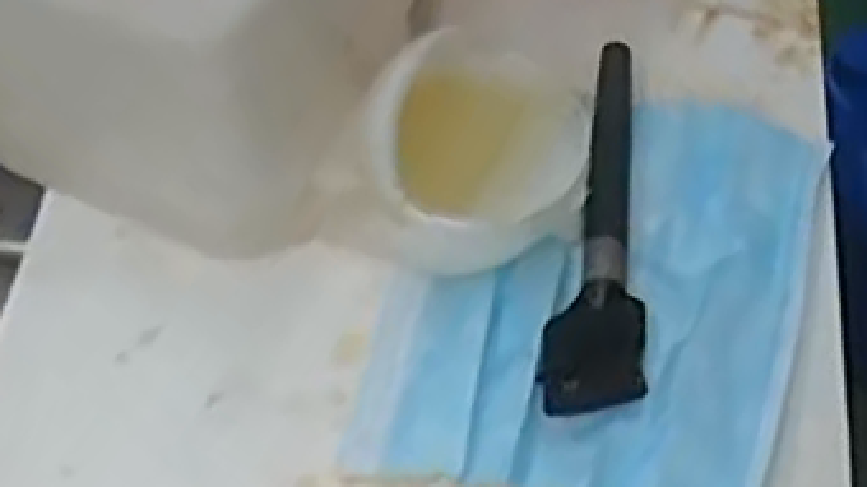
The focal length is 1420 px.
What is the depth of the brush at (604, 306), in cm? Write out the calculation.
Edge pixels: (607, 44), (618, 408)
True size across the line of sight ~ 11.6 cm
Apparent size = sqrt((618 - 607)**2 + (408 - 44)**2) = 364 px
Distance = focal length * true size / apparent size = 1420 * 11.6 / 364 = 45.3 cm
